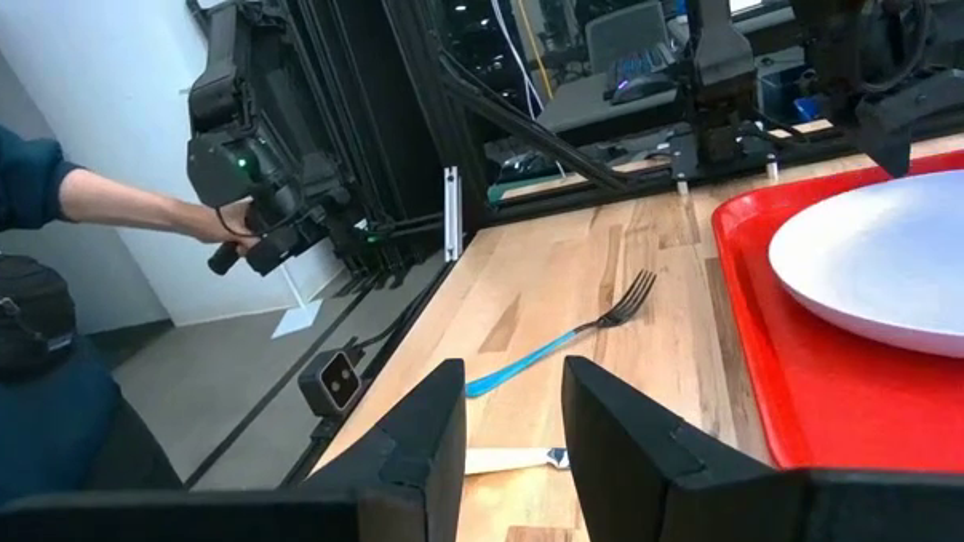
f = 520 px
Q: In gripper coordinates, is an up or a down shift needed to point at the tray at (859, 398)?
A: To aim directly at the tray at (859, 398), the end effector must shift, in its own frame, down.
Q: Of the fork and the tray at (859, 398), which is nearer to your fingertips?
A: If you compare the fork and the tray at (859, 398), the one nearest the gripper jaws is the tray.
